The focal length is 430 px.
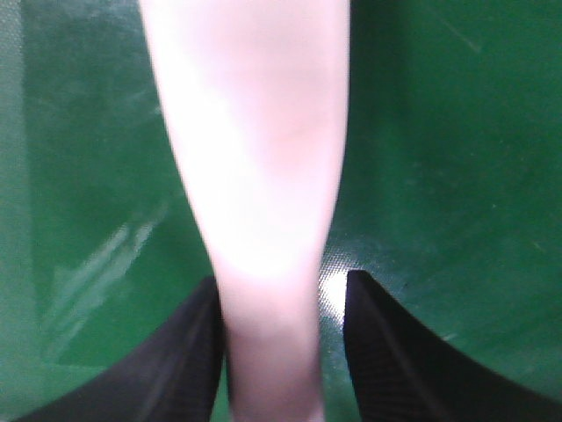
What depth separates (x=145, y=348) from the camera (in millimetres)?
81

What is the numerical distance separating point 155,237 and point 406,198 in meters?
0.095

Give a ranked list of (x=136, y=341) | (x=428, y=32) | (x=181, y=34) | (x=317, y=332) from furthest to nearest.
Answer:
(x=136, y=341)
(x=428, y=32)
(x=317, y=332)
(x=181, y=34)

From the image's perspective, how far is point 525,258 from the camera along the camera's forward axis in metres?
0.169

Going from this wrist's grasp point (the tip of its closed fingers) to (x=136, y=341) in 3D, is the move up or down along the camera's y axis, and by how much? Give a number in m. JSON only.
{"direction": "down", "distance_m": 0.032}

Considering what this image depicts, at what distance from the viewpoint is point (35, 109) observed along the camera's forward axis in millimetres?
146

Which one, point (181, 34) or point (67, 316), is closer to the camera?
point (181, 34)

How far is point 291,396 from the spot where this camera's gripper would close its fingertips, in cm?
2.4

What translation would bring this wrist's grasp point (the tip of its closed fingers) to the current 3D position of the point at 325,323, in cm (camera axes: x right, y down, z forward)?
(1.8, 2.3, 6.5)

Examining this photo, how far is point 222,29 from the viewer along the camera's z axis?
83 mm

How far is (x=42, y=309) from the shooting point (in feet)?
0.599

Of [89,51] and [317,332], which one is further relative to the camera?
[89,51]

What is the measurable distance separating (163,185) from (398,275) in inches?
3.80

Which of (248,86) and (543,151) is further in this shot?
(543,151)

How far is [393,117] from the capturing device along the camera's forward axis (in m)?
0.146

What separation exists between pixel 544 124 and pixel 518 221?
0.037 metres

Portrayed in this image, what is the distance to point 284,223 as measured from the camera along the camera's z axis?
0.094 metres

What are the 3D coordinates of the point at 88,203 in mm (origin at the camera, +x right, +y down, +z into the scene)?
(-72, 2, 161)

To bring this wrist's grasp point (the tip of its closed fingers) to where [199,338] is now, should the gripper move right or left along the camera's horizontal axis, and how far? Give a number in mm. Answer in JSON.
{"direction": "left", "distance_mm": 17}

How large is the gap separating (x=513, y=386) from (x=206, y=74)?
0.076m

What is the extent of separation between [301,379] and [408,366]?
0.128ft

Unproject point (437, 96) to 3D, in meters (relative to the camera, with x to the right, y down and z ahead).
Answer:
(0.051, -0.033, 0.143)

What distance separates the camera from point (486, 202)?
0.520 feet

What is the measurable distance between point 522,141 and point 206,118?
0.114m

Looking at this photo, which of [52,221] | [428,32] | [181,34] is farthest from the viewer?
[52,221]

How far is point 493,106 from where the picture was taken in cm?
14.4

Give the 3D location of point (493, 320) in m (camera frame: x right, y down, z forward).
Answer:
(0.088, 0.051, 0.182)
